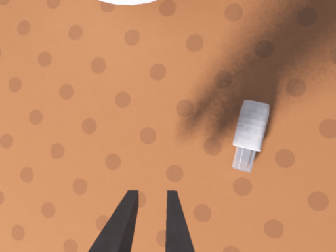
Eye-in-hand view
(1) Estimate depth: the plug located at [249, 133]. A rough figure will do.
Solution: about 6 in
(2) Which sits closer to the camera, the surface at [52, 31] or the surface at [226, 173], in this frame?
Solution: the surface at [226, 173]
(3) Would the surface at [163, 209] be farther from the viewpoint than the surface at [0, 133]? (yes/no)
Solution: no
